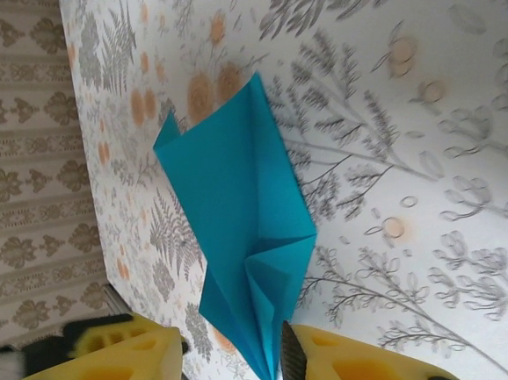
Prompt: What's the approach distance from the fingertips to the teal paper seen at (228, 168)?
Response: approximately 0.113 metres

